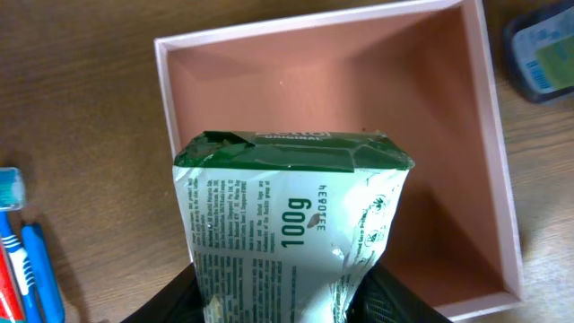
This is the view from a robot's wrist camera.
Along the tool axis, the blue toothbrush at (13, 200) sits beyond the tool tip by 5 in.
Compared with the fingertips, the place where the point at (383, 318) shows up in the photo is lower.
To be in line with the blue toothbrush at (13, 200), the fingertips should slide 9 in to the left.
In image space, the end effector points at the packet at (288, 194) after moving up.
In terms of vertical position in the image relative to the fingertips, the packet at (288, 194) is further up.
